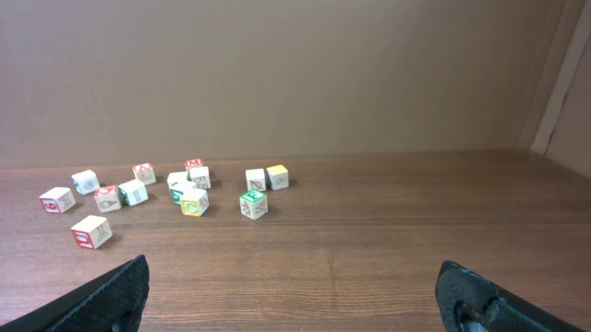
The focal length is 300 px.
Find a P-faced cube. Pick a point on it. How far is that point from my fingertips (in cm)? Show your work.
Where the fingertips would meet: at (292, 275), depth ≈ 9.5 cm
P-faced cube: at (58, 201), depth ≈ 46.2 cm
Forward = object depth - fingertip depth = 46.2 - 9.5 = 36.7 cm
Right of the fingertips ≈ -36.5 cm
Down from the fingertips ≈ 2.2 cm
Straight-line distance = √(forward² + right² + down²) = √(36.7² + (-36.5)² + 2.2²) = 51.8 cm
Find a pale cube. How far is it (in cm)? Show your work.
Pixel: (253, 199)
Edges: (253, 190), (253, 219)
Size in the image = 219 - 190 = 29 px
Actual size ≈ 4.2 cm
Depth = focal length · actual size / size in the image = 300 · 4.2 / 29 = 43.4 cm
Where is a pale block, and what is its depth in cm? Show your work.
Pixel: (85, 179)
Edges: (82, 171), (89, 192)
Size in the image = √((89 - 82)² + (192 - 171)²) = 22 px
Actual size ≈ 3.8 cm
Depth = focal length · actual size / size in the image = 300 · 3.8 / 22 = 51.8 cm
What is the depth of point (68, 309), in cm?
6.2
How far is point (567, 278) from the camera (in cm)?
32.7
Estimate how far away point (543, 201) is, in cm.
46.3
